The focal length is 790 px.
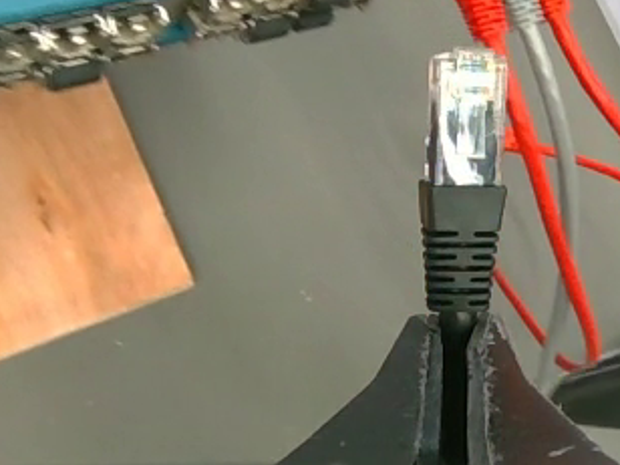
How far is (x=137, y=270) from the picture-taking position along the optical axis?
1.521 feet

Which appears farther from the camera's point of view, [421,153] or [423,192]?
[421,153]

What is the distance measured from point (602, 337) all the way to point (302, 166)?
9.87 inches

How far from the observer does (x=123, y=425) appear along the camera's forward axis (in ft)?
1.468

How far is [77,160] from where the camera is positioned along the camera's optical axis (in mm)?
472

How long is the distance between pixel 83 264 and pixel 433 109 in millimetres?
362

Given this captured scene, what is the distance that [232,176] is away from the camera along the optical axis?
19.93 inches

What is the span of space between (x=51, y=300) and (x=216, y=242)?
0.317ft

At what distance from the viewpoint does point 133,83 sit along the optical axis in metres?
0.505

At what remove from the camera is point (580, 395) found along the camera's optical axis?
164 millimetres

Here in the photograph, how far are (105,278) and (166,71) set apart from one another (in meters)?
0.139

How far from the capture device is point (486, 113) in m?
0.123

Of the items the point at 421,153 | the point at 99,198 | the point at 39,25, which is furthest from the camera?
the point at 421,153

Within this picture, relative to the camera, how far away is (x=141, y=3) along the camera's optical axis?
195 millimetres

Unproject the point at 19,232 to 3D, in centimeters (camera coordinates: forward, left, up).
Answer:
(45.2, 15.3, 0.0)

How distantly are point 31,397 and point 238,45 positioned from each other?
249 mm

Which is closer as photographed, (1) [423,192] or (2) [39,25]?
(1) [423,192]

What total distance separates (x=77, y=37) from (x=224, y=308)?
0.995 ft

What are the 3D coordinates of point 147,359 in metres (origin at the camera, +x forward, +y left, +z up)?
(0.461, 0.088, -0.071)

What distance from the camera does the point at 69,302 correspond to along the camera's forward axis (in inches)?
17.68

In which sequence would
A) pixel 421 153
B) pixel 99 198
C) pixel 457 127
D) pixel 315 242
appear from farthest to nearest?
1. pixel 421 153
2. pixel 315 242
3. pixel 99 198
4. pixel 457 127

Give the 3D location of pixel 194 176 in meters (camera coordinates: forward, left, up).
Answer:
(0.499, 0.068, 0.034)

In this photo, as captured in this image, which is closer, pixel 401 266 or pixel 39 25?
pixel 39 25
